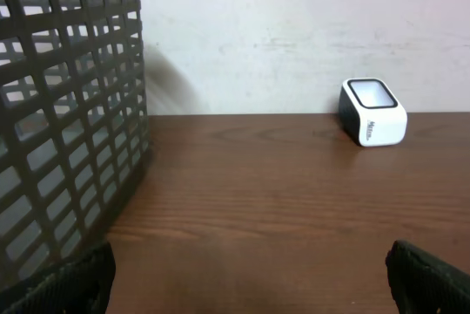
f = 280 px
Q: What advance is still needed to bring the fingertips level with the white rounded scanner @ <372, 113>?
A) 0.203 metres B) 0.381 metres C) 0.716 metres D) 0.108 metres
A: B
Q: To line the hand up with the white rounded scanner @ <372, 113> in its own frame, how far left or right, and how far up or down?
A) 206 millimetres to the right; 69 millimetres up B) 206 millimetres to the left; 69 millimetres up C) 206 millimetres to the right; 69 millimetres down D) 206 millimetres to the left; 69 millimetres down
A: C
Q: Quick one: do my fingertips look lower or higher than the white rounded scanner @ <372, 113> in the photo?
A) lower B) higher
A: A
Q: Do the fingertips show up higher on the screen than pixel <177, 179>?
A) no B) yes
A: A
